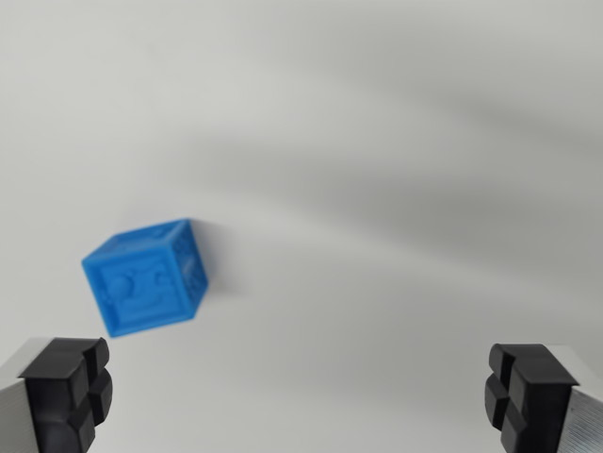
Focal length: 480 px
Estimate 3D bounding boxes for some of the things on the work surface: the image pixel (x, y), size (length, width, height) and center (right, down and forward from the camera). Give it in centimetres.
1. blue toy block: [154, 276]; [5.5, 5.4, 5.4]; [-9.6, 2.9, 31.4] cm

